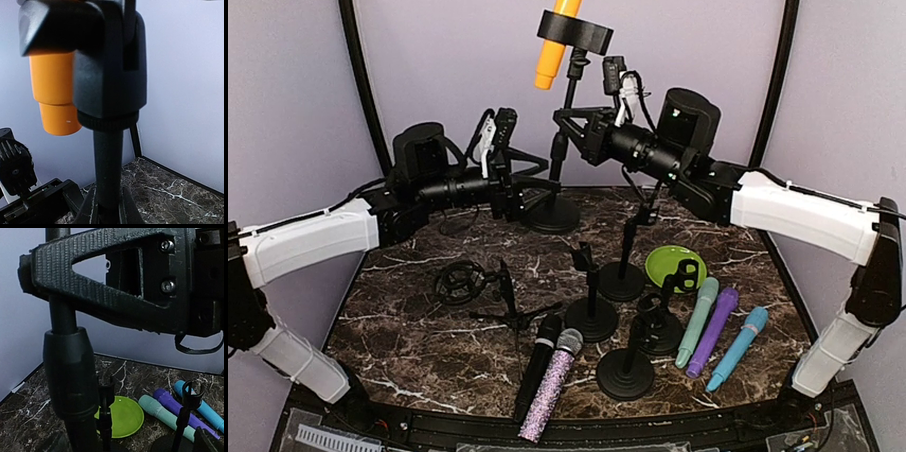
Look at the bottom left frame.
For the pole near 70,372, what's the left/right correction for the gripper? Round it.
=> Roughly 3 centimetres to the left.
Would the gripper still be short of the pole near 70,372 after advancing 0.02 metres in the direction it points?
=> no
